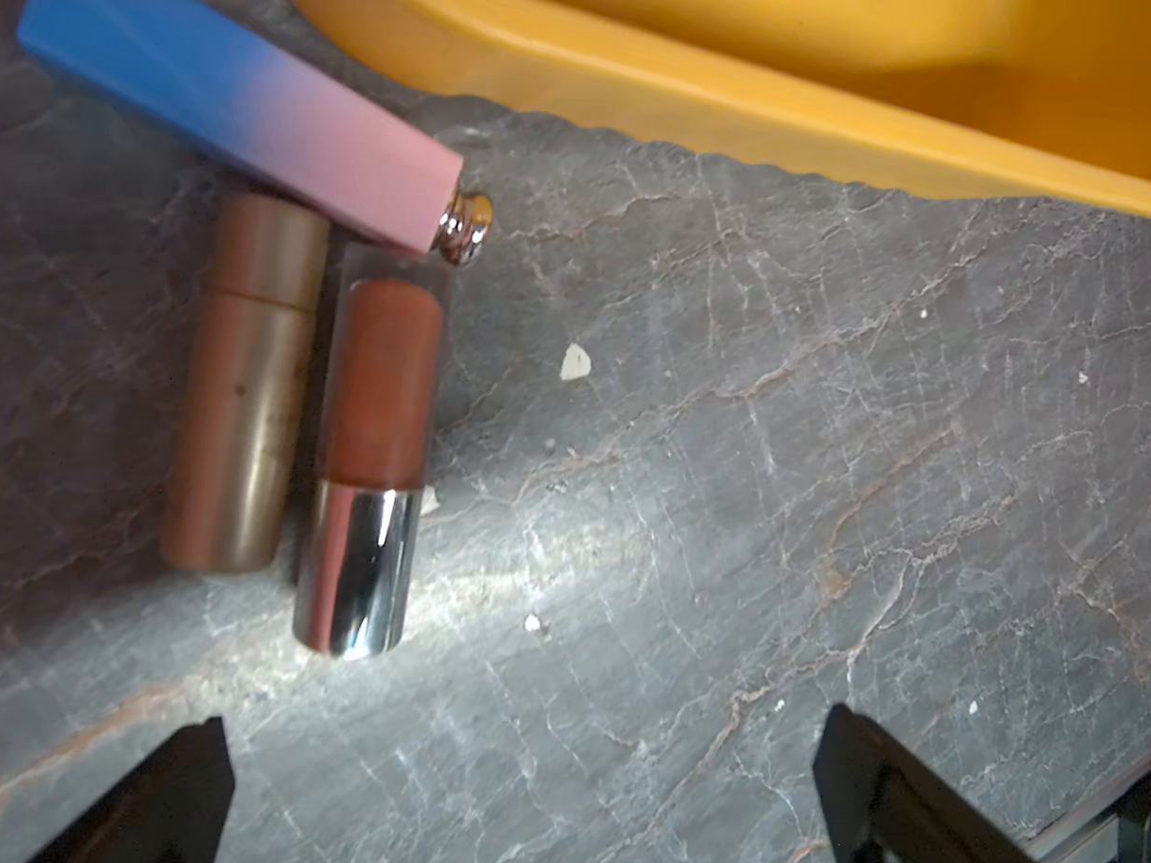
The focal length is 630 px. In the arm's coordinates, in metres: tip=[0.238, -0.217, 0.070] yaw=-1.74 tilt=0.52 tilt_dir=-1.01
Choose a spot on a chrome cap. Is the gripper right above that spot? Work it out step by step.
Chrome cap: pixel (363, 571)
Going straight down, the gripper lands at: (423, 585)
Gap right in the image ≈ -0.018 m
Gap up in the image ≈ 0.014 m
Image right, in the arm's axes = (cos(yaw), sin(yaw)) = (cos(-1.74), sin(-1.74)) = (-0.168, -0.986)
Image up, in the arm's axes = (-sin(yaw), cos(yaw)) = (0.986, -0.168)
Move = gap right × image right + gap up × image up = -0.018 × (-0.168, -0.986) + 0.014 × (0.986, -0.168) = (0.017, 0.015) m
New position = tip + move = (0.238, -0.217) + (0.017, 0.015) = (0.255, -0.202) m
Distance to move = √(0.017² + 0.015²) = 0.023 m
Lined up (within 0.02 m)? 0.023 ≥ 0.02, so no
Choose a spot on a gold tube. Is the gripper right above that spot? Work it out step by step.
Gold tube: pixel (245, 389)
Going straight down, the gripper lands at: (423, 585)
Gap right in the image ≈ -0.037 m
Gap up in the image ≈ 0.049 m
Image right, in the arm's axes = (cos(yaw), sin(yaw)) = (cos(-1.74), sin(-1.74)) = (-0.168, -0.986)
Image up, in the arm's axes = (-sin(yaw), cos(yaw)) = (0.986, -0.168)
Move = gap right × image right + gap up × image up = -0.037 × (-0.168, -0.986) + 0.049 × (0.986, -0.168) = (0.055, 0.028) m
New position = tip + move = (0.238, -0.217) + (0.055, 0.028) = (0.293, -0.189) m
Distance to move = √(0.055² + 0.028²) = 0.062 m
Lined up (within 0.02 m)? 0.062 ≥ 0.02, so no
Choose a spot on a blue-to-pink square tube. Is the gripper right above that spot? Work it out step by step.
Blue-to-pink square tube: pixel (240, 95)
Going straight down, the gripper lands at: (423, 585)
Gap right in the image ≈ -0.035 m
Gap up in the image ≈ 0.096 m
Image right, in the arm's axes = (cos(yaw), sin(yaw)) = (cos(-1.74), sin(-1.74)) = (-0.168, -0.986)
Image up, in the arm's axes = (-sin(yaw), cos(yaw)) = (0.986, -0.168)
Move = gap right × image right + gap up × image up = -0.035 × (-0.168, -0.986) + 0.096 × (0.986, -0.168) = (0.101, 0.018) m
New position = tip + move = (0.238, -0.217) + (0.101, 0.018) = (0.339, -0.199) m
Distance to move = √(0.101² + 0.018²) = 0.103 m
Lined up (within 0.02 m)? 0.103 ≥ 0.02, so no
